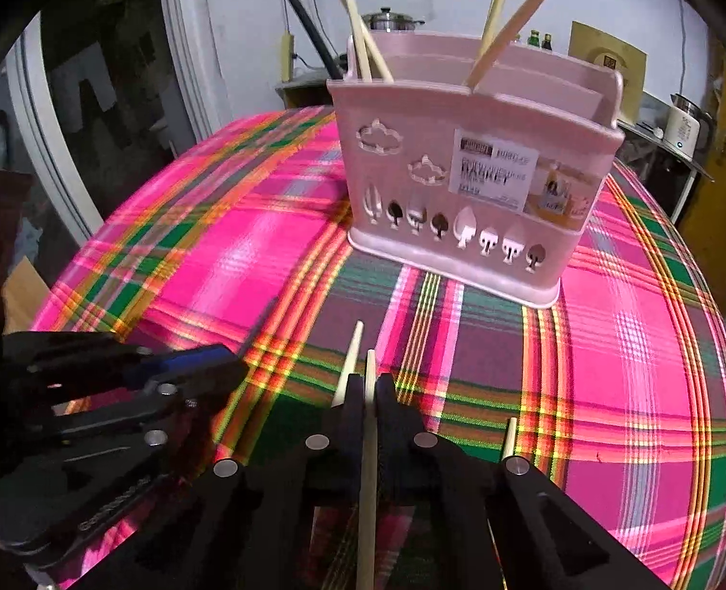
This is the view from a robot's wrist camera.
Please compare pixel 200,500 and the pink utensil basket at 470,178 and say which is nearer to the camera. Pixel 200,500.
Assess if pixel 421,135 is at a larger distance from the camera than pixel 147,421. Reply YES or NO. YES.
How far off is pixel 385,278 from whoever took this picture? About 17.5cm.
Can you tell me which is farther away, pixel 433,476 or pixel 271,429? Pixel 271,429.
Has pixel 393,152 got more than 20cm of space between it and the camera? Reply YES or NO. NO.
